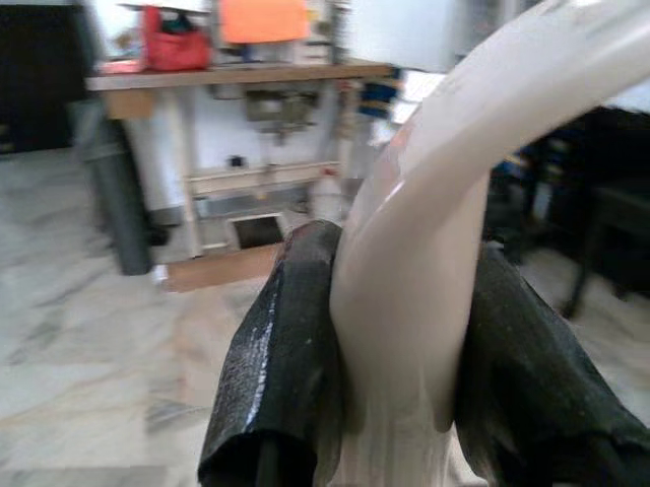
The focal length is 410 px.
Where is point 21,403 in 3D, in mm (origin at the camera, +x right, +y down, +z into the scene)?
(-703, 392, 962)

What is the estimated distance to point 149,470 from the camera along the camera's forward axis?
838 millimetres

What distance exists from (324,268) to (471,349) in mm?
25

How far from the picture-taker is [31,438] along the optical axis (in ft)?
2.926

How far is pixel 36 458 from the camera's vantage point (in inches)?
33.84

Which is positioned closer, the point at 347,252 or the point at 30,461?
the point at 347,252

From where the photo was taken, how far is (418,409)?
2.63 inches

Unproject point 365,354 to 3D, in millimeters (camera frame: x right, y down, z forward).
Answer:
(6, 18, 62)

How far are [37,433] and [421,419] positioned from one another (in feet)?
3.693

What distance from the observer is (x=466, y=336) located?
2.48 inches

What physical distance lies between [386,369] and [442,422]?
18 millimetres

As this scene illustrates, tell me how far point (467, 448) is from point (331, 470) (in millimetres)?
23

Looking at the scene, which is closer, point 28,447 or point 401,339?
point 401,339

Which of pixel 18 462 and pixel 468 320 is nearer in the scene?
pixel 468 320

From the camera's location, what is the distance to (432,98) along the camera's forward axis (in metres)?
0.066

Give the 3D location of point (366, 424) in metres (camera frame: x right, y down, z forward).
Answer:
(0.007, 0.031, 0.067)

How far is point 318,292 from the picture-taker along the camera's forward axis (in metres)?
0.061

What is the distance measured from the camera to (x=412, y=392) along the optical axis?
6.5 centimetres

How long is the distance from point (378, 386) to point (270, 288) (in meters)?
0.023

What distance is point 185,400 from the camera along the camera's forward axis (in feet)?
3.178
